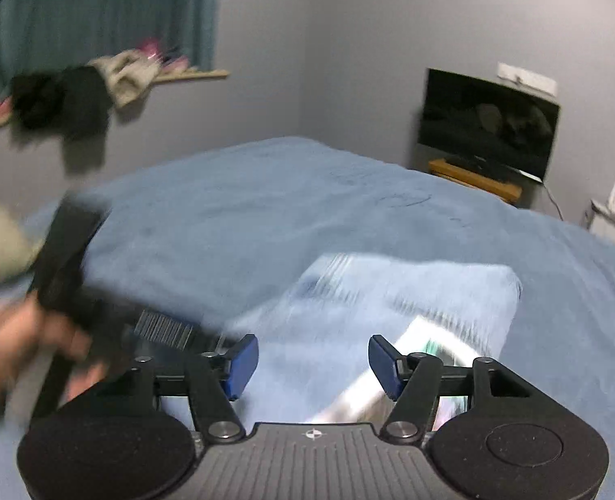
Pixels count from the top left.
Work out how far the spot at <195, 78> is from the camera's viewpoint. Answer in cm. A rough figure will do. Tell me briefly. 173 cm or so.
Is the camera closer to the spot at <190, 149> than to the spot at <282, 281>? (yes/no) no
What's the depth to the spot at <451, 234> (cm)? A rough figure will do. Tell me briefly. About 57 cm.
